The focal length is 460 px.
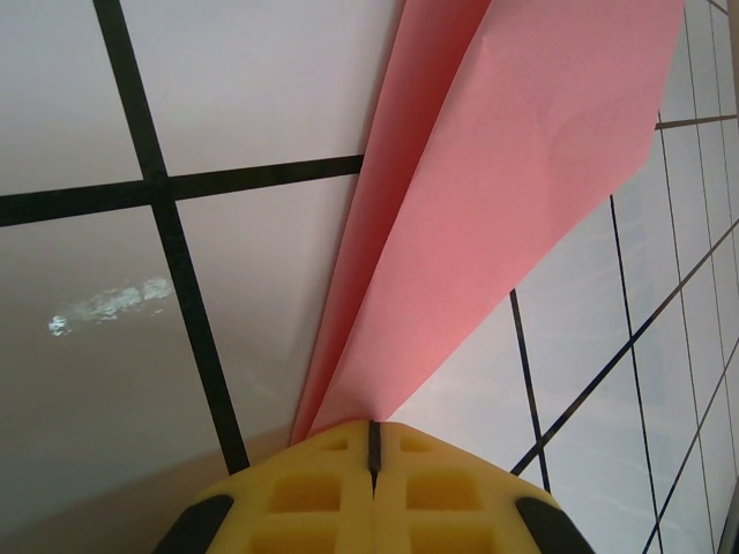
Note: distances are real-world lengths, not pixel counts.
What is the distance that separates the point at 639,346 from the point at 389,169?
18.9 centimetres

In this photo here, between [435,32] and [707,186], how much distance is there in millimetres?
349

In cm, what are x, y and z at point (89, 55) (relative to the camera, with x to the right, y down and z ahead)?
(-4.1, -3.3, 6.7)

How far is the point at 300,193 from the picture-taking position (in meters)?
0.092

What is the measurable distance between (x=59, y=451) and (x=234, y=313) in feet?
0.105

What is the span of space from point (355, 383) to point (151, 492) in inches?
1.66

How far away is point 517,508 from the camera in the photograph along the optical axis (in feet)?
0.201

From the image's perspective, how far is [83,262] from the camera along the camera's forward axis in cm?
6.5

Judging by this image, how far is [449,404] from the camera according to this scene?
122 mm

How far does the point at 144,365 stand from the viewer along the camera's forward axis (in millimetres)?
71

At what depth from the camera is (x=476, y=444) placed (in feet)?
0.424

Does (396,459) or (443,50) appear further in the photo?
(443,50)

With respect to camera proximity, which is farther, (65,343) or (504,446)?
(504,446)

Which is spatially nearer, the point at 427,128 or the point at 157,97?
the point at 157,97

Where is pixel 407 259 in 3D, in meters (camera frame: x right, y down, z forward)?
(0.009, -0.005, 0.103)

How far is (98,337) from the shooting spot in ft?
0.218

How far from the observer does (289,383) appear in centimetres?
8.8

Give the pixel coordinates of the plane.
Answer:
[497,208]
